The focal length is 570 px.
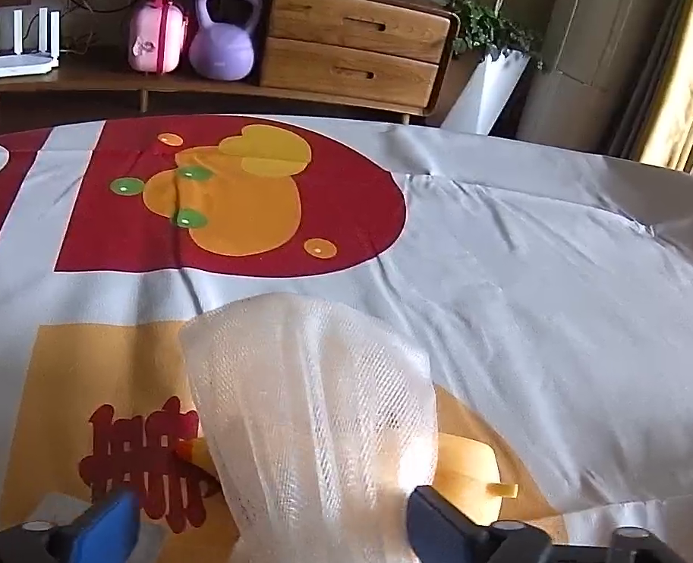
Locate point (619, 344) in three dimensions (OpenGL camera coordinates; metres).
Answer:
(0.171, -0.033, -0.324)

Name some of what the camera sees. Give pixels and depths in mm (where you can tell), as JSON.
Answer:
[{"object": "wooden sideboard", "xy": [127, 44]}, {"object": "purple kettlebell", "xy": [224, 36], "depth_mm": 1381}, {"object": "printed tablecloth", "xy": [544, 309], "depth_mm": 329}]

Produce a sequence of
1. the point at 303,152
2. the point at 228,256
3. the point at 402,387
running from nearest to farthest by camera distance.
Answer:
the point at 402,387, the point at 228,256, the point at 303,152

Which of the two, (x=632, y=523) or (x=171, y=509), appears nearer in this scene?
(x=171, y=509)

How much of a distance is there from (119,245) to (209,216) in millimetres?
58

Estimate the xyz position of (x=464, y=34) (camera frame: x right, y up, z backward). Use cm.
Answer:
(35.1, 70.9, -149.8)

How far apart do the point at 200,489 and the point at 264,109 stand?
149.6 centimetres

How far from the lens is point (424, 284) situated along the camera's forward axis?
0.32 metres

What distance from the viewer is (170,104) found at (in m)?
1.55

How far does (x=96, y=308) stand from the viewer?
9.46 inches

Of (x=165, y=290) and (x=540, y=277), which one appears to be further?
(x=540, y=277)

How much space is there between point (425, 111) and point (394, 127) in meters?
1.20

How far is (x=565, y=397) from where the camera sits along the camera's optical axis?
0.885 feet

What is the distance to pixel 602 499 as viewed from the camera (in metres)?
0.22

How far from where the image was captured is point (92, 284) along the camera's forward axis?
253 mm

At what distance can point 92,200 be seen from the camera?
309 mm

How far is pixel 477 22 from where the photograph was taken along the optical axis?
4.898 ft

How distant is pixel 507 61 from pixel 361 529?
170.9 cm
